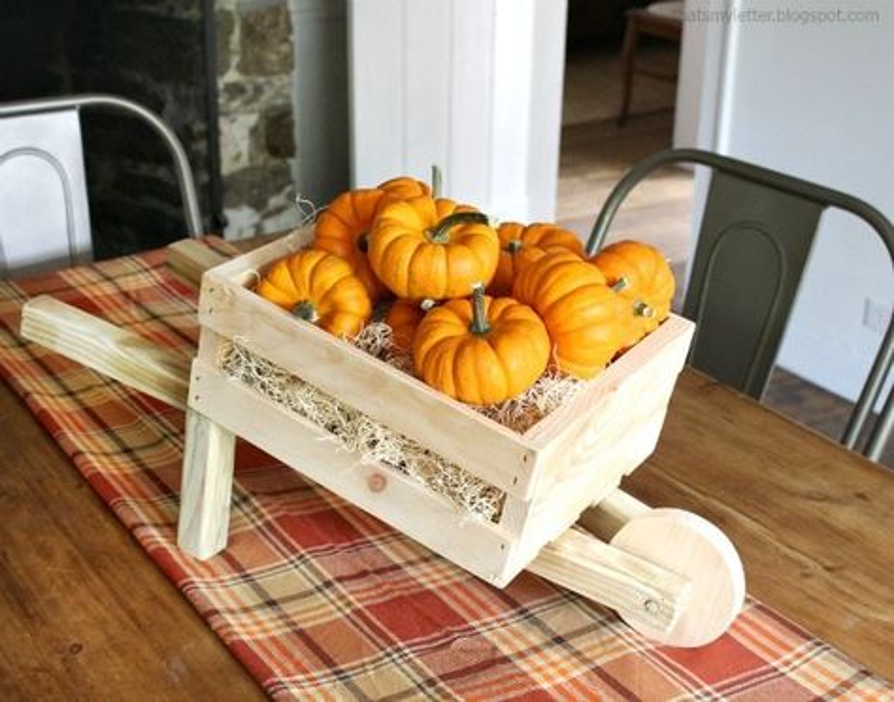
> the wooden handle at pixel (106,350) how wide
3.5cm
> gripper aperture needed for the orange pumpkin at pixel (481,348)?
8.5cm
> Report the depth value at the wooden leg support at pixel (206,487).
126.0cm
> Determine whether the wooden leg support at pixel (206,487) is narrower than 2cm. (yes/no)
no
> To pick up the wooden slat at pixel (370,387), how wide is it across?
3.3cm
